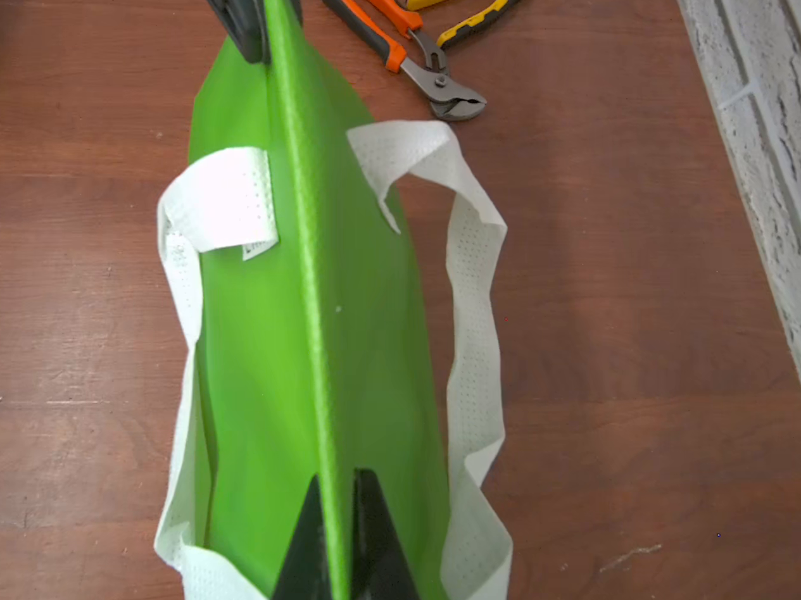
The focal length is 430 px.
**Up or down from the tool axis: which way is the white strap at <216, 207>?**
up

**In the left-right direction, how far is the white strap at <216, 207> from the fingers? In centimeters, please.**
left by 3.7 centimeters

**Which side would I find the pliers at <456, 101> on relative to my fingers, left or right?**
right

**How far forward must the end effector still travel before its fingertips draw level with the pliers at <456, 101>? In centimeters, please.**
33.4 centimeters

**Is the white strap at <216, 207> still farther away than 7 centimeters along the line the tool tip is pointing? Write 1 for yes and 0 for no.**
0

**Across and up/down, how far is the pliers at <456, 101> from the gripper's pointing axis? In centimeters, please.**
right by 9.6 centimeters, then up by 3.5 centimeters

